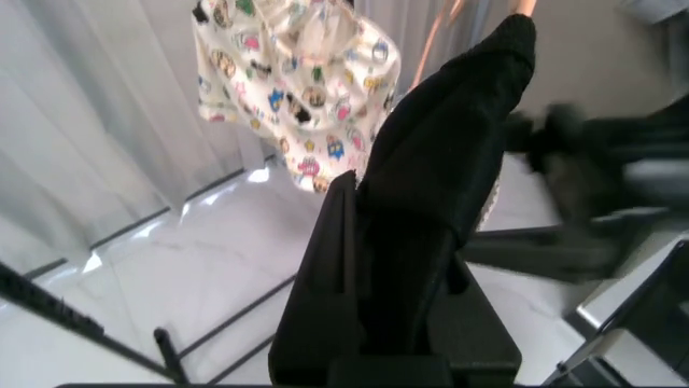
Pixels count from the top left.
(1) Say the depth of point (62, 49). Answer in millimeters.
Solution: 977
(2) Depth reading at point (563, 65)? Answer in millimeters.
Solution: 1380
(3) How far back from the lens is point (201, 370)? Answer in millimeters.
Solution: 1133
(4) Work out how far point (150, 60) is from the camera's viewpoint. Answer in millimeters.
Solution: 1154
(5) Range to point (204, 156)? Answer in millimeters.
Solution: 1528
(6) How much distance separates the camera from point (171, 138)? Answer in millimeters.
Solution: 1390
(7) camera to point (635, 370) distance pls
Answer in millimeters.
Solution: 378
